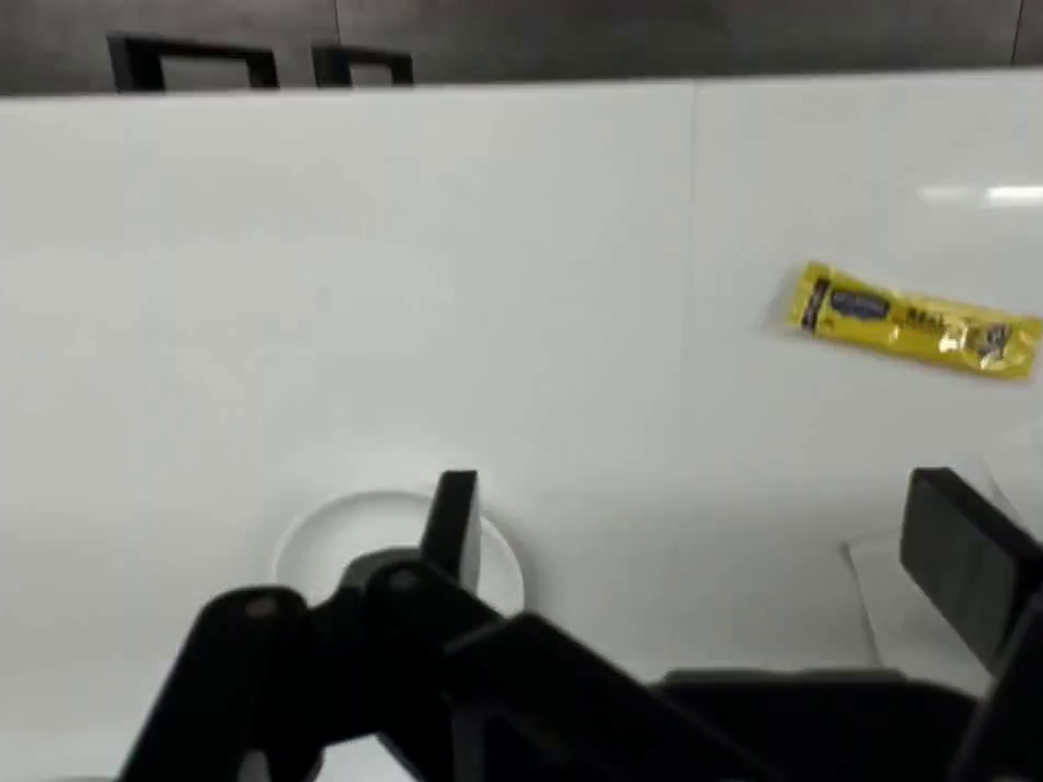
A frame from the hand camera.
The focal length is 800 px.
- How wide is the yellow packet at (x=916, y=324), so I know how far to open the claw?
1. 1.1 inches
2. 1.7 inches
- 1
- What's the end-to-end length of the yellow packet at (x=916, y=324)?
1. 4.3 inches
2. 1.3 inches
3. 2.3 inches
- 1
